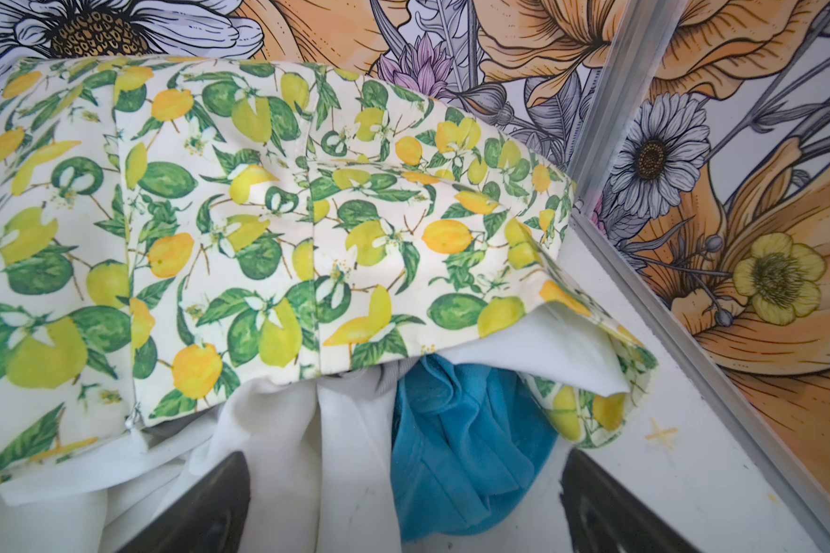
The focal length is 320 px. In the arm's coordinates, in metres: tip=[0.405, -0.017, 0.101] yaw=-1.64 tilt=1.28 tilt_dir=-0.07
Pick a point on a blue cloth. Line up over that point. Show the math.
Blue cloth: pixel (461, 438)
Spot straight below the gripper: (401, 515)
Offset right in the picture ≈ 0.028 m
Offset up in the picture ≈ 0.029 m
Picture right, in the arm's axes = (cos(yaw), sin(yaw)) = (cos(-1.64), sin(-1.64)) = (-0.069, -0.998)
Picture up, in the arm's axes = (-sin(yaw), cos(yaw)) = (0.998, -0.069)
Move = offset right * picture right + offset up * picture up = 0.028 * (-0.069, -0.998) + 0.029 * (0.998, -0.069) = (0.027, -0.030) m
New position = tip + move = (0.405, -0.017) + (0.027, -0.030) = (0.432, -0.047) m
Distance to move = sqrt(0.027^2 + (-0.030)^2) = 0.040 m
Lined up to begin with (within 0.02 m)? 0.040 >= 0.02, so no
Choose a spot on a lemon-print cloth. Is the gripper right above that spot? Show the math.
Lemon-print cloth: pixel (255, 233)
Spot straight below the gripper: (401, 515)
Offset right in the picture ≈ -0.066 m
Offset up in the picture ≈ 0.085 m
Picture right, in the arm's axes = (cos(yaw), sin(yaw)) = (cos(-1.64), sin(-1.64)) = (-0.069, -0.998)
Picture up, in the arm's axes = (-sin(yaw), cos(yaw)) = (0.998, -0.069)
Move = offset right * picture right + offset up * picture up = -0.066 * (-0.069, -0.998) + 0.085 * (0.998, -0.069) = (0.089, 0.060) m
New position = tip + move = (0.405, -0.017) + (0.089, 0.060) = (0.494, 0.043) m
Distance to move = sqrt(0.089^2 + 0.060^2) = 0.107 m
Lined up (within 0.02 m)? 0.107 >= 0.02, so no
